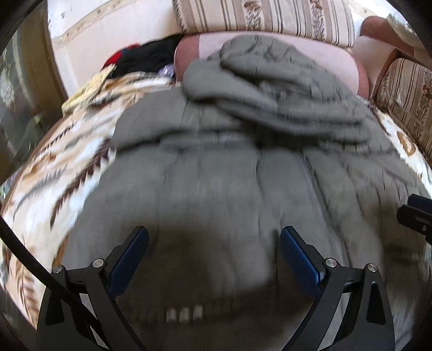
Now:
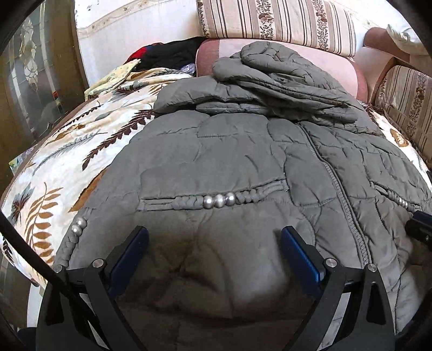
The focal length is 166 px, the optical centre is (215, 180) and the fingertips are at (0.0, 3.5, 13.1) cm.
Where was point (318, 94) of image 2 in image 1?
[329, 115]
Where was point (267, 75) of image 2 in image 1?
[257, 87]
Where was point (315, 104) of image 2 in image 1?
[325, 131]
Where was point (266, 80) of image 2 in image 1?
[254, 99]
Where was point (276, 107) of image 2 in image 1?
[269, 133]
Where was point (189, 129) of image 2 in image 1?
[151, 179]
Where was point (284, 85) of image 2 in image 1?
[281, 107]
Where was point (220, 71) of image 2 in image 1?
[191, 85]
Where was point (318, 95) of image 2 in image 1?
[330, 118]
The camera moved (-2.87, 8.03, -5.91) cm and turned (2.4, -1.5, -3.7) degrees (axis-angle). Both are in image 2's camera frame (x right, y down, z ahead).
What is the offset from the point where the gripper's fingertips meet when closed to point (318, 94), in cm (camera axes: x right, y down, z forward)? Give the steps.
Match in image 1: (329, 115)
Lens distortion: too large to triangulate
Estimated depth ≈ 20.7 cm
Right of the camera ≈ 17.0 cm
Down from the camera ≈ -14.3 cm
From the fingertips = (right, down, depth) - fingertips = (17.0, -14.3, 20.7) - (0.0, 3.5, 13.1) = (17.0, -17.8, 7.6) cm
Is that point where the fingertips would close? no
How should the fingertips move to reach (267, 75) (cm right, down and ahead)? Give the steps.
Match in image 1: (257, 87)
Lens distortion: too large to triangulate
Estimated depth ≈ 24.5 cm
Right of the camera ≈ 9.5 cm
Down from the camera ≈ -19.0 cm
From the fingertips = (right, down, depth) - fingertips = (9.5, -19.0, 24.5) - (0.0, 3.5, 13.1) = (9.5, -22.5, 11.4) cm
Is that point where the fingertips would close? no
